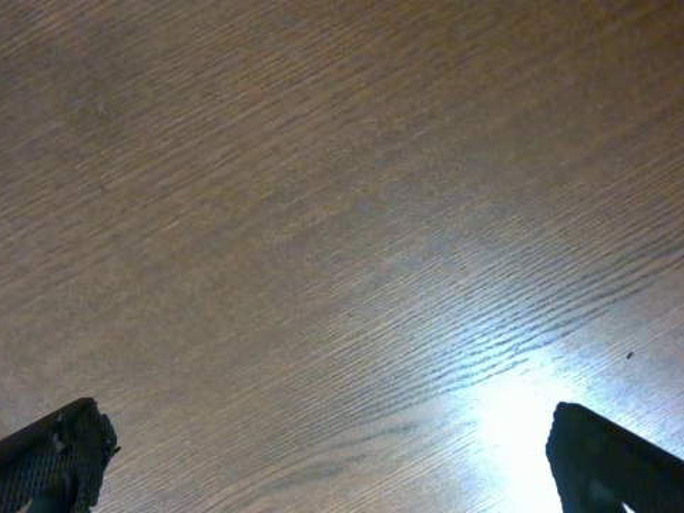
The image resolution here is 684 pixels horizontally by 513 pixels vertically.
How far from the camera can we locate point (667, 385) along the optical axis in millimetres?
297

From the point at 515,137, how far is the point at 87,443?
24.7 centimetres

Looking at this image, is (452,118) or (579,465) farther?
(452,118)

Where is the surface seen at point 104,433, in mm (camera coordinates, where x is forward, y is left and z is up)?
(94, 50, -37)

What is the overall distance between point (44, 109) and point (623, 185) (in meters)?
0.315

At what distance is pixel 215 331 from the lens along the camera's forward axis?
0.247m

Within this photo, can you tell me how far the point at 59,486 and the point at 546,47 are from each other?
0.931 ft

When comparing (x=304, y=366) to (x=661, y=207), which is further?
(x=661, y=207)

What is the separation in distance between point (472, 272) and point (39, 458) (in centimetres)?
23.0

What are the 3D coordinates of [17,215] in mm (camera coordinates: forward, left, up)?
(223, 162, 20)

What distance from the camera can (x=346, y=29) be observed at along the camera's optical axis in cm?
23.6

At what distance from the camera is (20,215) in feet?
0.731

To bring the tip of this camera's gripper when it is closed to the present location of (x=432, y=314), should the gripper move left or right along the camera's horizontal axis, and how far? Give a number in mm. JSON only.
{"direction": "right", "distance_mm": 55}

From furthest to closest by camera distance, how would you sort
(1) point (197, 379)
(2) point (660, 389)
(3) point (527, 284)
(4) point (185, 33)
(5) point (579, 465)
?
1. (2) point (660, 389)
2. (3) point (527, 284)
3. (1) point (197, 379)
4. (4) point (185, 33)
5. (5) point (579, 465)

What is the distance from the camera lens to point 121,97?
223mm

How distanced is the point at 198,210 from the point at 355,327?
106 mm

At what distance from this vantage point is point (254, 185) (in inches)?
9.43

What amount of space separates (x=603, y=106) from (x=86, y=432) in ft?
0.953

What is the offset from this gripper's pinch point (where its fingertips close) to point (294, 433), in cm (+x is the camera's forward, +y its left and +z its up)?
(16.7, 2.4, -6.6)

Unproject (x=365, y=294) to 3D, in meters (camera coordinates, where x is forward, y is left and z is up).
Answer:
(0.257, -0.013, -0.021)

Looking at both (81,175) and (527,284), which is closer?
(81,175)

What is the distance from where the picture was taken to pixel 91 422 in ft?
0.288

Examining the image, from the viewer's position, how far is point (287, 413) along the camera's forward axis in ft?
0.851

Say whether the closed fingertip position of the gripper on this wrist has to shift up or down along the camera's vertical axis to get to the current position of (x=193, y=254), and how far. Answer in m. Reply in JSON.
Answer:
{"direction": "up", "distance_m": 0.036}

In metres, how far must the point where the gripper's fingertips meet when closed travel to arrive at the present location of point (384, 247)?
0.167

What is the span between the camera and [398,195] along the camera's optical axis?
0.252 m

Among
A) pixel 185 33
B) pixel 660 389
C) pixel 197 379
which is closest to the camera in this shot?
pixel 185 33
